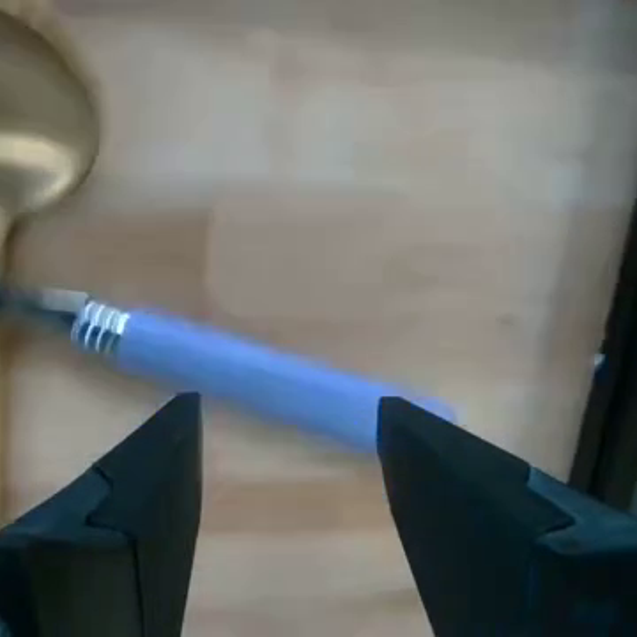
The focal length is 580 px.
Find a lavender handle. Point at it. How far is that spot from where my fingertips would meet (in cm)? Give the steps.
Where the fingertips would meet: at (307, 416), depth ~ 10.9 cm
Lavender handle: at (172, 351), depth ~ 12.5 cm
Ahead = object depth - fingertip depth = 12.5 - 10.9 = 1.6 cm
Right of the fingertips ~ -2.8 cm
Down from the fingertips ~ -1.2 cm
Straight-line distance = sqrt(ahead**2 + right**2 + down**2) = sqrt(1.6**2 + (-2.8)**2 + (-1.2)**2) = 3.4 cm
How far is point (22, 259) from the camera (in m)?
0.122
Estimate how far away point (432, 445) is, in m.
0.083
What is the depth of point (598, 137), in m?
0.131
